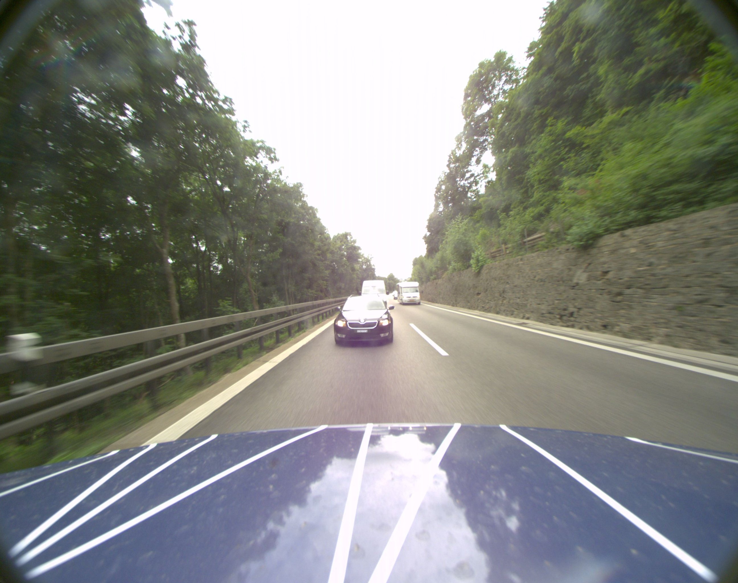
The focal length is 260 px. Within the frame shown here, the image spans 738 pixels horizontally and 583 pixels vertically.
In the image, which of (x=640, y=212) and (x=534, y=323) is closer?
(x=640, y=212)

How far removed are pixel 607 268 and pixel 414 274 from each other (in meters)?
42.4

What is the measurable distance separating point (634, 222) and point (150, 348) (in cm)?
1193

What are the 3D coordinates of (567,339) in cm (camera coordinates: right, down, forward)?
(605, 139, 797)

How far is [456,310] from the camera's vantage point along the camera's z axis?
1942 centimetres

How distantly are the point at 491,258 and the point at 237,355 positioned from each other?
1698cm

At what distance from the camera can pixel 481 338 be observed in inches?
346

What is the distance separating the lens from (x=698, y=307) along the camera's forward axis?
548cm

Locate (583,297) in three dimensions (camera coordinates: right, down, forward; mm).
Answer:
(7017, 113, 8536)

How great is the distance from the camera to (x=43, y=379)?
272cm

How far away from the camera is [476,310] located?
17002mm

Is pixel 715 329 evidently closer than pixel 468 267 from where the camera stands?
Yes

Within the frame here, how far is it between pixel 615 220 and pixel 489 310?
7542mm

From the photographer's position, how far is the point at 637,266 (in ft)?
22.9

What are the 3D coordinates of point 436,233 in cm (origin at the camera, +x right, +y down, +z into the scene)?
(1385, -1277, 5414)

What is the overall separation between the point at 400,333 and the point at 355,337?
3456mm

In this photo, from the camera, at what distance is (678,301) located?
5866mm

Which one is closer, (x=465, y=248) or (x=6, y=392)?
(x=6, y=392)

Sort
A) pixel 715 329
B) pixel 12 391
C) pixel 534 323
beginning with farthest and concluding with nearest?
pixel 534 323 → pixel 715 329 → pixel 12 391

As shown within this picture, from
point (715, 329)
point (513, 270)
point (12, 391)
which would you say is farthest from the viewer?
point (513, 270)

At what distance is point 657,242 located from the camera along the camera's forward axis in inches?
261

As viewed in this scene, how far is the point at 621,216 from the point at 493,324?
18.9 ft

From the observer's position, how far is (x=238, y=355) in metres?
6.63
